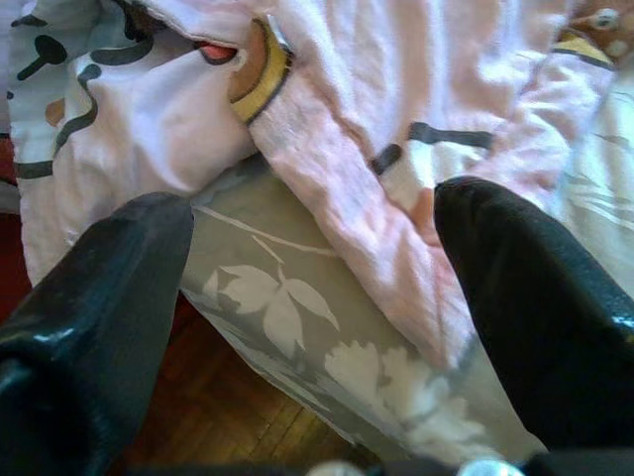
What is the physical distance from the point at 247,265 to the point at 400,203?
0.102 metres

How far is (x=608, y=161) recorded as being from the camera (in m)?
0.215

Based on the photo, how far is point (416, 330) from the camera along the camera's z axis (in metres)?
0.182

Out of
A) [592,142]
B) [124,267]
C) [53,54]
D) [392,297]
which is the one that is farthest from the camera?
[53,54]

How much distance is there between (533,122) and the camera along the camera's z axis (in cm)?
21.4

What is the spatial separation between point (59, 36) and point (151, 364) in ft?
0.916

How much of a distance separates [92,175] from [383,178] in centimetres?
17.0

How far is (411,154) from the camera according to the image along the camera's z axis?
213 mm

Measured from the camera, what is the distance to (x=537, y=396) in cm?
6.8

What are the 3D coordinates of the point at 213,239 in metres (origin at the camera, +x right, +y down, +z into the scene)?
(-0.064, 0.002, 0.256)

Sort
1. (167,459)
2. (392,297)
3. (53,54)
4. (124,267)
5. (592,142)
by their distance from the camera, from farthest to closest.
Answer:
1. (167,459)
2. (53,54)
3. (592,142)
4. (392,297)
5. (124,267)

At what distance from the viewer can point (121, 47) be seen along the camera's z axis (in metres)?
0.262

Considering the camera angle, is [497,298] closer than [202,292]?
Yes

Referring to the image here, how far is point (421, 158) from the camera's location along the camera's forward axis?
0.211 meters

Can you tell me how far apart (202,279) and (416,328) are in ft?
0.482

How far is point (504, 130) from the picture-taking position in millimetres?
213

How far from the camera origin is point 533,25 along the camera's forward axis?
0.742 ft

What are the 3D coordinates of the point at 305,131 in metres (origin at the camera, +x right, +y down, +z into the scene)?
(-0.003, -0.056, 0.211)

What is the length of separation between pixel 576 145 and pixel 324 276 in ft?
0.516

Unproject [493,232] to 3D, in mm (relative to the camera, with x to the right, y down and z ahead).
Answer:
(36, -1, 78)

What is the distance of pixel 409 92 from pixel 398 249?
9.0 centimetres

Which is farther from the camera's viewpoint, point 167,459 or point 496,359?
point 167,459

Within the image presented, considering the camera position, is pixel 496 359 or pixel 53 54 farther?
pixel 53 54
